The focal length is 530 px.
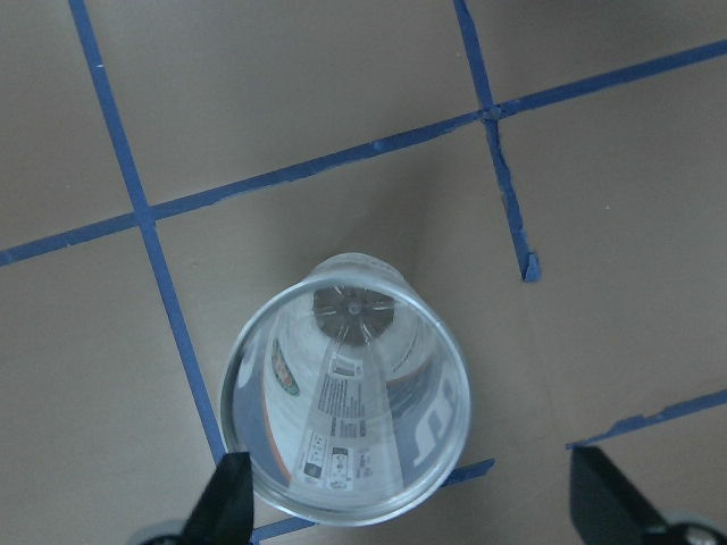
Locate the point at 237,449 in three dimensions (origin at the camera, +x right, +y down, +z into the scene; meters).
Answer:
(-0.042, 0.057, 0.168)

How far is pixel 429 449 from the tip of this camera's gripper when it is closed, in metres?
0.018

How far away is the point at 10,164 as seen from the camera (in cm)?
35.4

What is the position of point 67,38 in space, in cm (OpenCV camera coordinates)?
(-20.0, -15.5, 34.8)

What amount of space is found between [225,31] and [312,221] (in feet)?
0.455

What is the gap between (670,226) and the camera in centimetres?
36.6

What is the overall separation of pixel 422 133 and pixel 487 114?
4.6cm

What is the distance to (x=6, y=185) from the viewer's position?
0.355 m

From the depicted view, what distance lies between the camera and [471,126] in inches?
14.08

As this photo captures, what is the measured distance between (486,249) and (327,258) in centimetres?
11.1

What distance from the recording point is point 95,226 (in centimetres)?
35.8

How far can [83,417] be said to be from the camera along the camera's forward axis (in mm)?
369

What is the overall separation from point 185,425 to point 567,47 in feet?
1.217

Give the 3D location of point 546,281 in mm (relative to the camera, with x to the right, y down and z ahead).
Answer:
(125, 7, 367)

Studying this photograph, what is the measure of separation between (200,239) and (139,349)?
89 millimetres

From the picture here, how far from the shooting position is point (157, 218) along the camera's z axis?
35.9cm

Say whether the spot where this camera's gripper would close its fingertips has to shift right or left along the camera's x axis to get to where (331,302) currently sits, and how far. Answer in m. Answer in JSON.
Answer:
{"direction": "left", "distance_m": 0.038}

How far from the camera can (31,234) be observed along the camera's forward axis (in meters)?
0.358

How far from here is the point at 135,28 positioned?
348 mm

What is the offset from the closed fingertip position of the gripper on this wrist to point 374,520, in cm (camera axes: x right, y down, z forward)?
(-1.0, 1.9, 0.3)

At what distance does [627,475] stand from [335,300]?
24.7cm

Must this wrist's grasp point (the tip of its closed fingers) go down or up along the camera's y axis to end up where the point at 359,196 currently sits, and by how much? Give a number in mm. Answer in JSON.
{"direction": "up", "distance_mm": 110}
